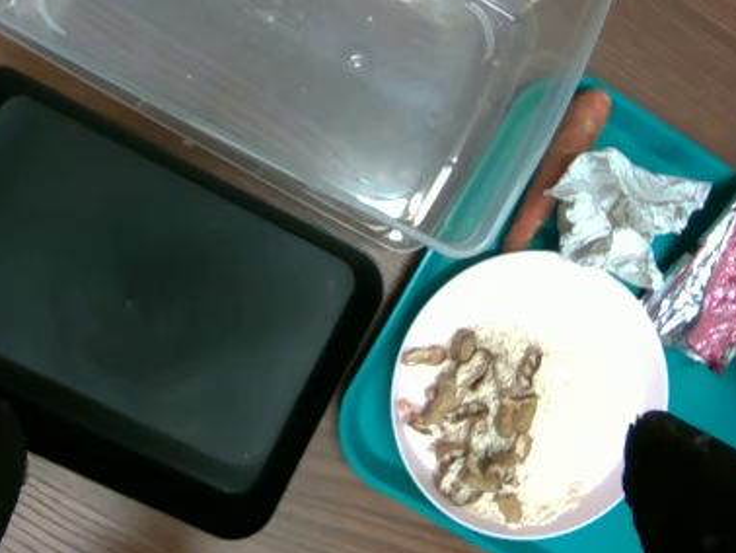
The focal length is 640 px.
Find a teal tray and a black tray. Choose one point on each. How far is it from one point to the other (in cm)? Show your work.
Teal tray: pixel (717, 404), depth ≈ 44.2 cm
Black tray: pixel (84, 287), depth ≈ 38.8 cm
Offset across the image ≈ 43.3 cm
Depth offset = 44.2 - 38.8 = 5.4 cm
Distance = sqrt(offset across the image^2 + depth offset^2) = sqrt(43.3^2 + 5.4^2) = 43.6 cm
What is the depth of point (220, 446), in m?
0.40
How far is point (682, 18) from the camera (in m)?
0.44
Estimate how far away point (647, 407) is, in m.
0.42
